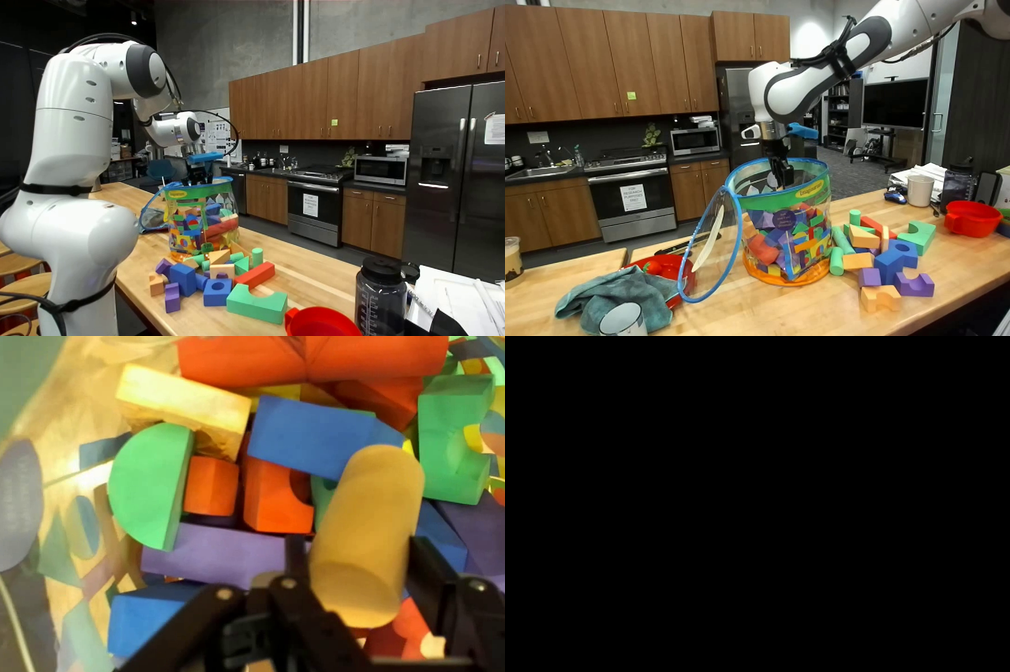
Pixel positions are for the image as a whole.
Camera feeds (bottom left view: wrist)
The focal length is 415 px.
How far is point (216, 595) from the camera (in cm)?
11.4
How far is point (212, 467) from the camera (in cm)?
27.0
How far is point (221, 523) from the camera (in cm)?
31.1
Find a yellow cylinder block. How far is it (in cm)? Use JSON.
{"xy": [371, 513], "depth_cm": 16.7}
